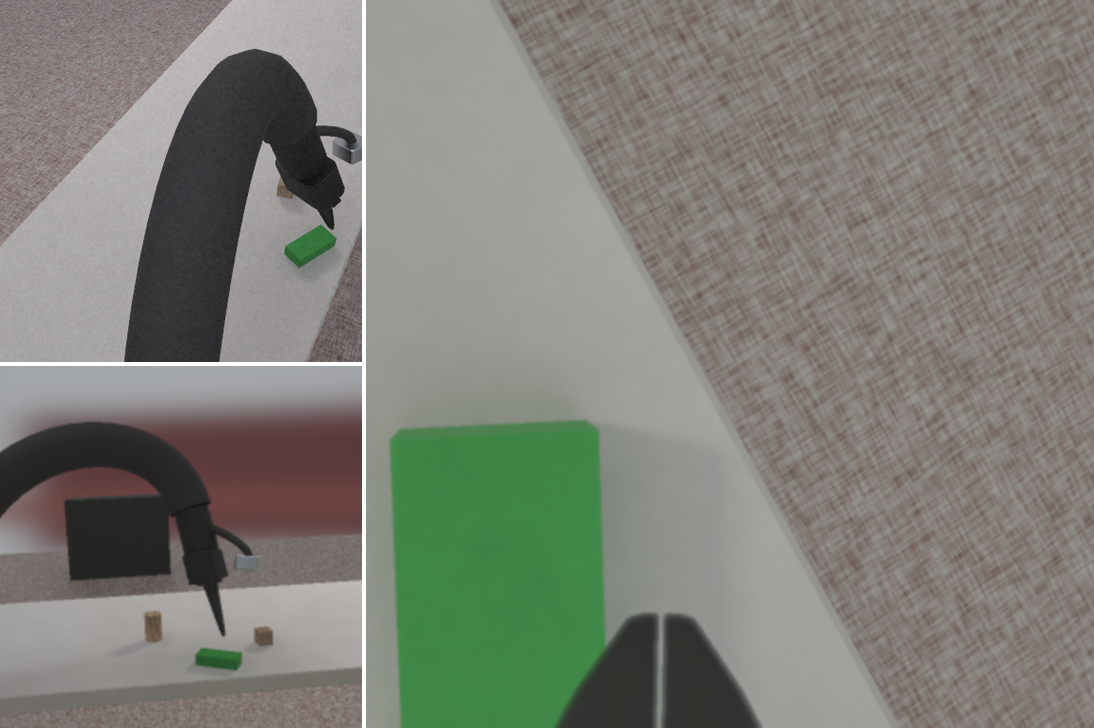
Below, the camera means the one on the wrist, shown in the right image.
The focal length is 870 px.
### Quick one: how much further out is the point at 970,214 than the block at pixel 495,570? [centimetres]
85.8cm

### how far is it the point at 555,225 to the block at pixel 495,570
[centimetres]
6.5cm

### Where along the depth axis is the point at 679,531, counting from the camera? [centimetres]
17.3cm

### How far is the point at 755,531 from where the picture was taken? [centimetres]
17.8cm

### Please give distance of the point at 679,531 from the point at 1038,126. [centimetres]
97.4cm

